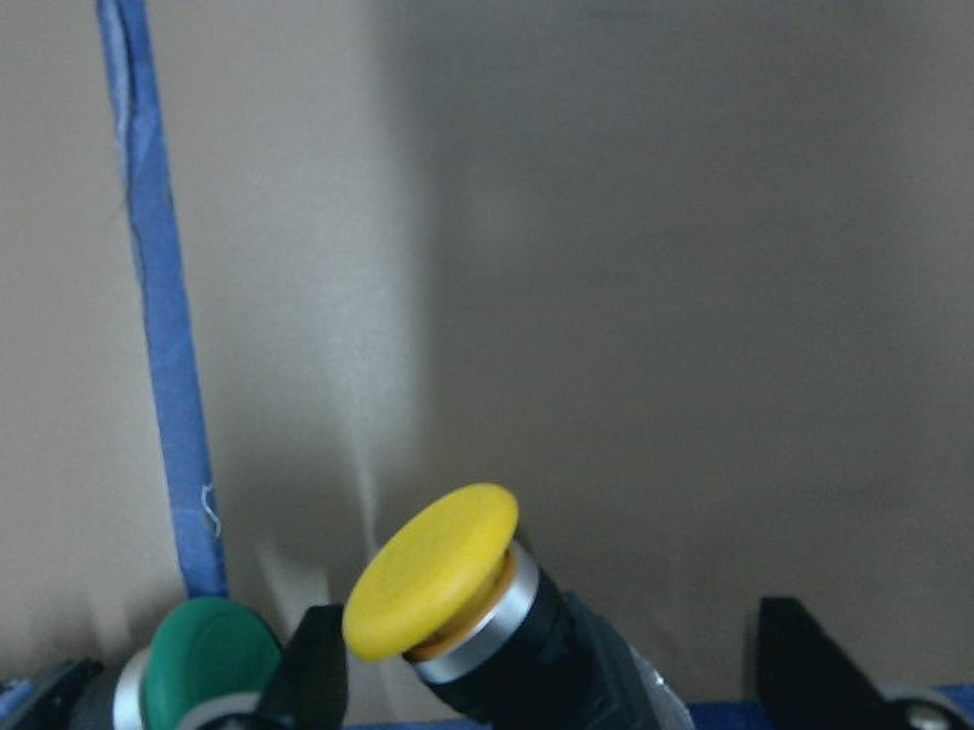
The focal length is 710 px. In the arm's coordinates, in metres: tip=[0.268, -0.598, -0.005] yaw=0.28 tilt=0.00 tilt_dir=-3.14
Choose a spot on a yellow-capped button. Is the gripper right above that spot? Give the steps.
Yellow-capped button: pixel (428, 581)
Where the gripper would land: (545, 620)
Error right in the image ≈ -0.022 m
Error up in the image ≈ 0.026 m
Image right, in the arm's axes = (cos(yaw), sin(yaw)) = (cos(0.28), sin(0.28)) = (0.961, 0.276)
Image up, in the arm's axes = (-sin(yaw), cos(yaw)) = (-0.276, 0.961)
Move = error right × image right + error up × image up = -0.022 × (0.961, 0.276) + 0.026 × (-0.276, 0.961) = (-0.028, 0.019) m
Goal = tip + move = (0.268, -0.598) + (-0.028, 0.019) = (0.240, -0.579) m
Distance to move = √((-0.028)² + 0.019²) = 0.034 m
Lined up (within 0.02 m)? 0.034 ≥ 0.02, so no
